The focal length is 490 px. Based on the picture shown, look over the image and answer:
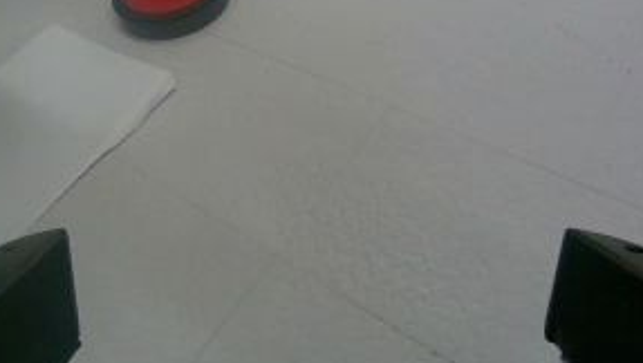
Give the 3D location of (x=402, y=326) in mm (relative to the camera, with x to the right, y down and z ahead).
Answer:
(28, 52, 175)

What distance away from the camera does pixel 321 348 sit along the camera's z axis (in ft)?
0.561

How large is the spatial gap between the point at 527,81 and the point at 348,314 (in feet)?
0.457

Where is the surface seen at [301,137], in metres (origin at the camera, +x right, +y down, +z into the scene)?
(-0.010, -0.020, 0.227)

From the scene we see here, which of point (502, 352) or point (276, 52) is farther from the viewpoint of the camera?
point (276, 52)

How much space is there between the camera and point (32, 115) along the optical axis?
0.801 ft

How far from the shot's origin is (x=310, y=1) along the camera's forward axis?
0.924 feet

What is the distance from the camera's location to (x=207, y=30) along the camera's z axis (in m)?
0.274

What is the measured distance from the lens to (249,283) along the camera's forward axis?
0.186 meters

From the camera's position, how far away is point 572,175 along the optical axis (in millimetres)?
208

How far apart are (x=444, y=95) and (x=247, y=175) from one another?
99mm

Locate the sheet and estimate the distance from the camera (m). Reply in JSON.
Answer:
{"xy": [5, 144], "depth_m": 0.234}

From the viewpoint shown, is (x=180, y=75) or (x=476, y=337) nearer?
(x=476, y=337)

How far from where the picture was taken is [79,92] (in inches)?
9.90

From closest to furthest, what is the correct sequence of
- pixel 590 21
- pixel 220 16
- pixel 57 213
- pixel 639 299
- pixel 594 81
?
pixel 639 299 → pixel 57 213 → pixel 594 81 → pixel 590 21 → pixel 220 16

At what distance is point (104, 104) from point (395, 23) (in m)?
0.158

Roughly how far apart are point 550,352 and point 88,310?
16.9 centimetres

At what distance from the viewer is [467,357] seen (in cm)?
16.8
